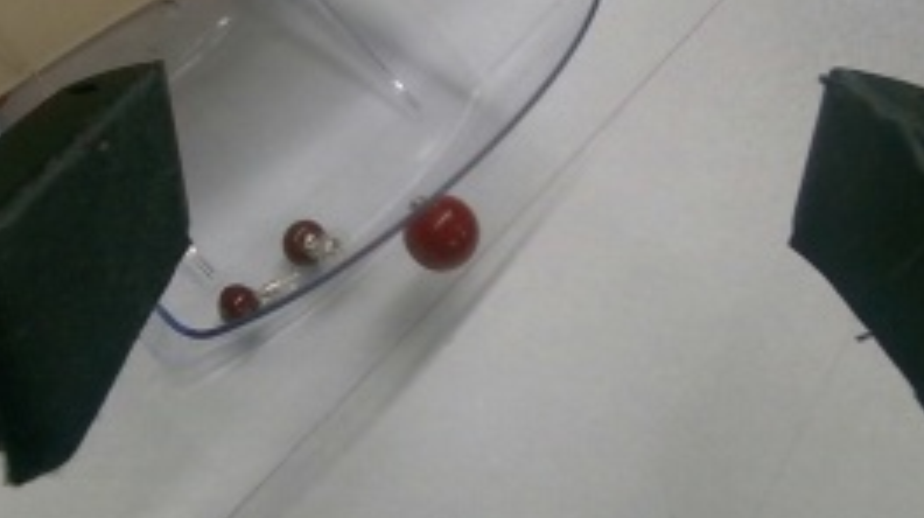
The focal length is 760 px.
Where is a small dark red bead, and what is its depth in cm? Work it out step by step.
Position in the image: (442, 232)
Opposite edges: (419, 261), (468, 212)
Size in pixels = sqrt((468 - 419)^2 + (261 - 212)^2) = 69 px
Actual size ≈ 1.5 cm
Depth = focal length * actual size / size in pixels = 760 * 1.5 / 69 = 16.5 cm
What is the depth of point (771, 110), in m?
0.250
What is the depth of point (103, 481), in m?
0.159
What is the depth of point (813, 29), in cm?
27.5
